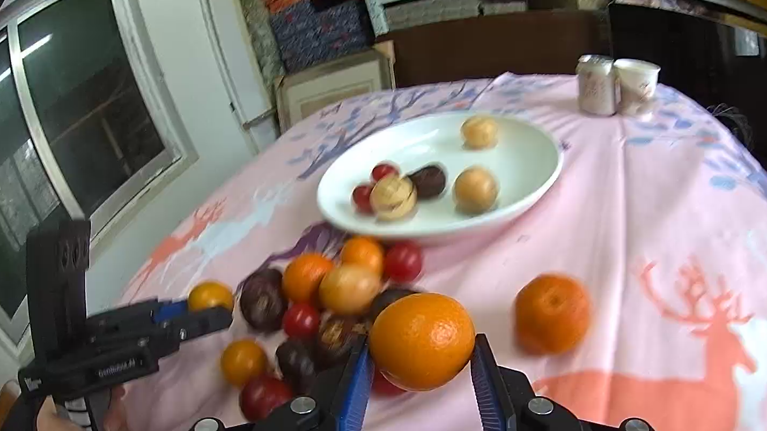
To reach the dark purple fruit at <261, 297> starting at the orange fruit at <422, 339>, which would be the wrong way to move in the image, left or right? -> right
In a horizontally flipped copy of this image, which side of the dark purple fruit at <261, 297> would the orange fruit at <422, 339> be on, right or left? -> left
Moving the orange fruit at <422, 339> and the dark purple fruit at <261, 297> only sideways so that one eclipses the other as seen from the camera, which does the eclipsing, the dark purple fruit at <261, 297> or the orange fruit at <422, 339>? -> the orange fruit
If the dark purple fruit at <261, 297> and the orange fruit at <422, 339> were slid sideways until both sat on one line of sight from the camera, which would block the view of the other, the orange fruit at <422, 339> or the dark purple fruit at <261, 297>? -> the orange fruit
